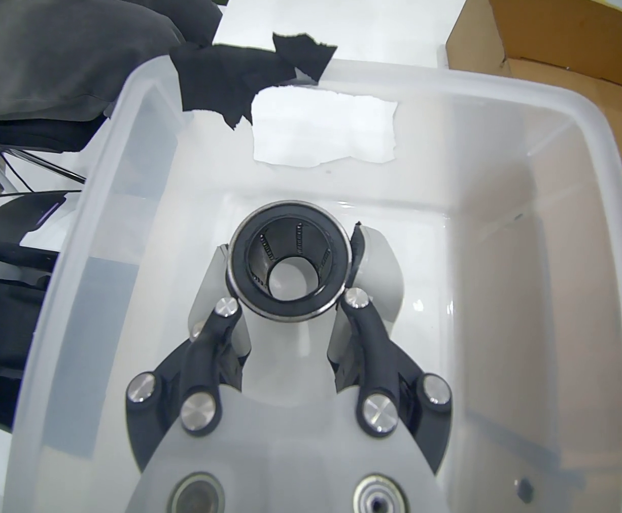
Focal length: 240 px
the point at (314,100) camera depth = 10.2 centimeters
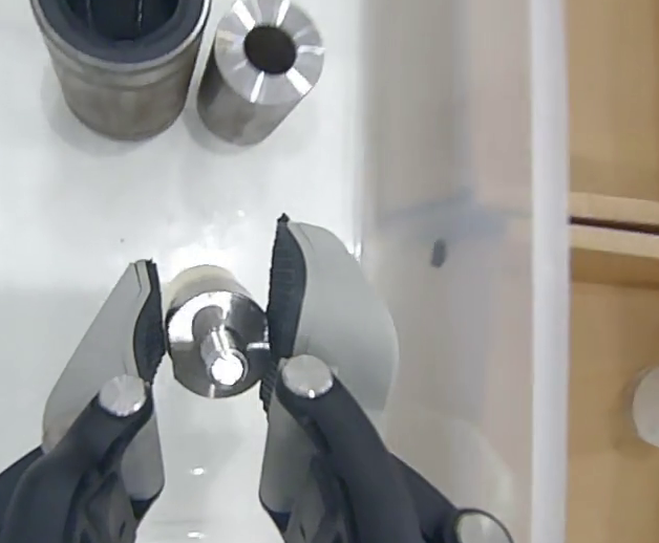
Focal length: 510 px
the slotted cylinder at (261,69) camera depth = 17.6 centimeters
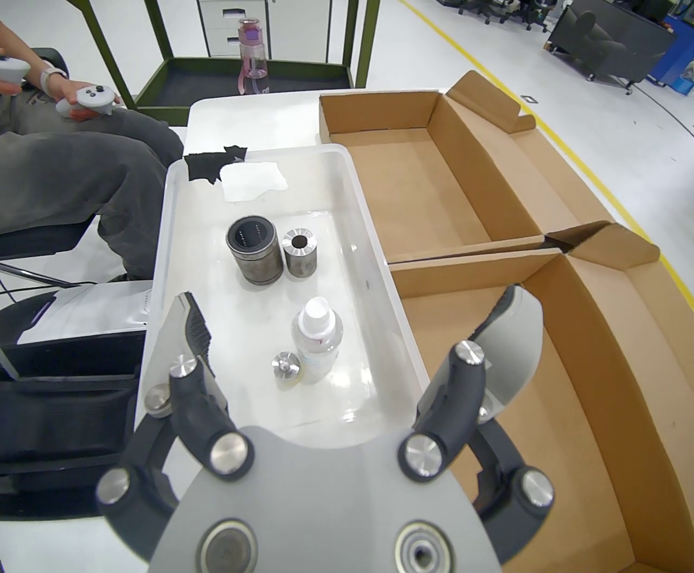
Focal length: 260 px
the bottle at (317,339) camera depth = 18.0 centimeters
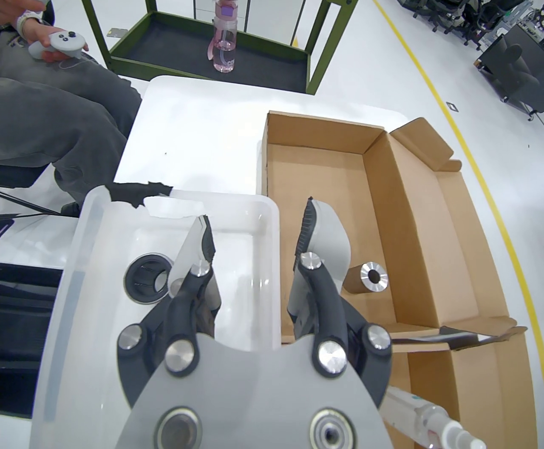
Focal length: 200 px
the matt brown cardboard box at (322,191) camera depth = 35.7 centimeters
